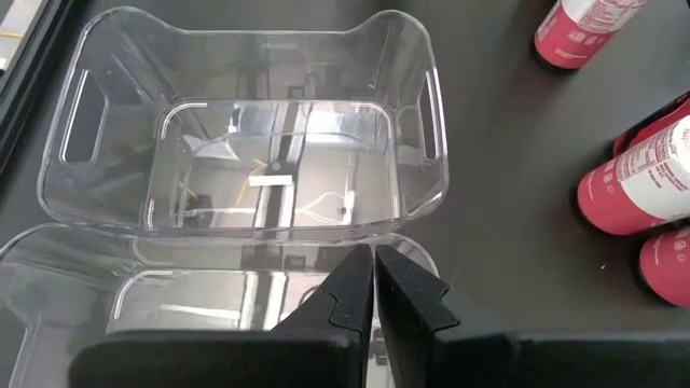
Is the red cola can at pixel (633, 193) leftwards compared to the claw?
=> no
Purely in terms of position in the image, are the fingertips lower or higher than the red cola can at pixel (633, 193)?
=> lower
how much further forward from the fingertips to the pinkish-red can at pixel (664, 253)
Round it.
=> 6 inches
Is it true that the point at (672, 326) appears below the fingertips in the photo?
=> yes
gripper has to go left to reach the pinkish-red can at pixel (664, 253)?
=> no
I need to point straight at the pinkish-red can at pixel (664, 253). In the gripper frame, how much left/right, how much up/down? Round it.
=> 10 inches to the right; 3 inches down
